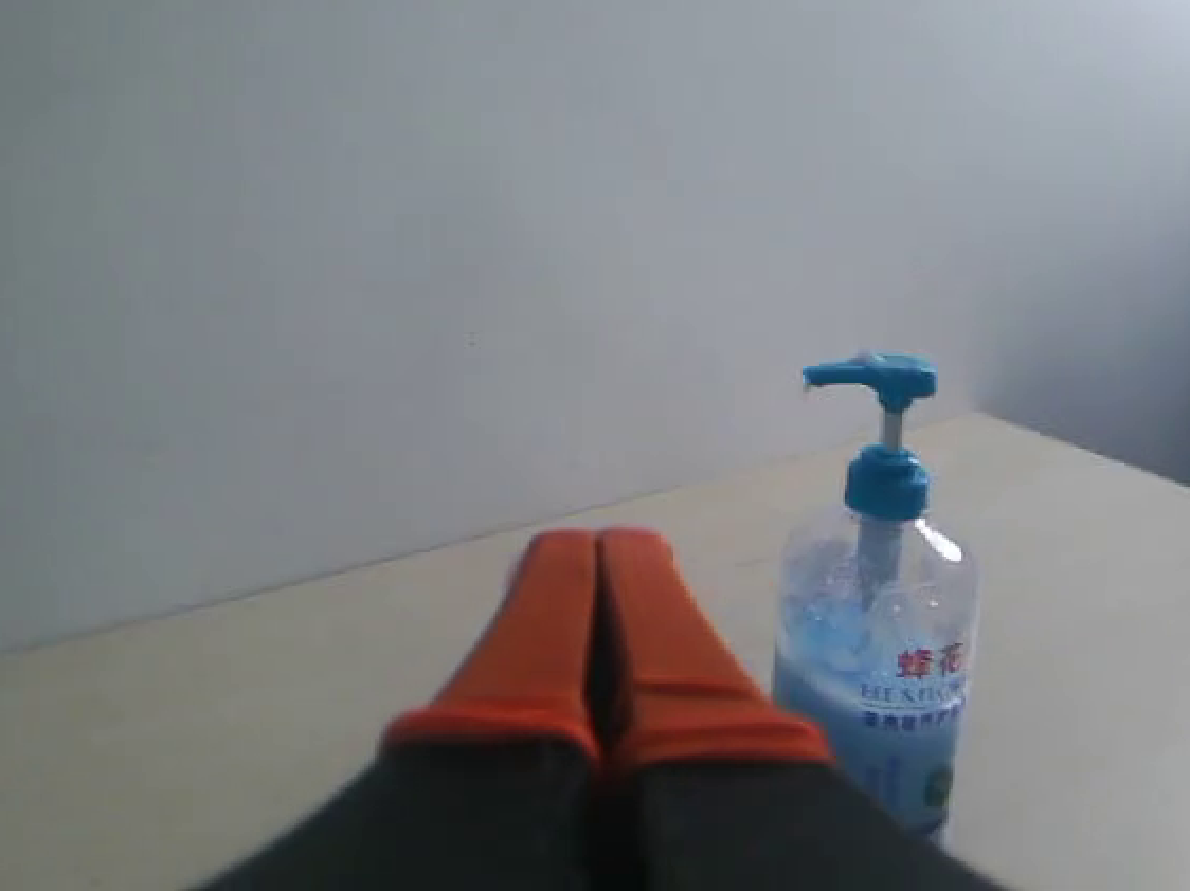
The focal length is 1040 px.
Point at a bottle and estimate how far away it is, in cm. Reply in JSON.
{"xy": [877, 648], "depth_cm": 44.2}
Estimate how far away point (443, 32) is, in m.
0.725
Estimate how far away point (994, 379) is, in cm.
118.2
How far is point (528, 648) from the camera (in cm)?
8.8
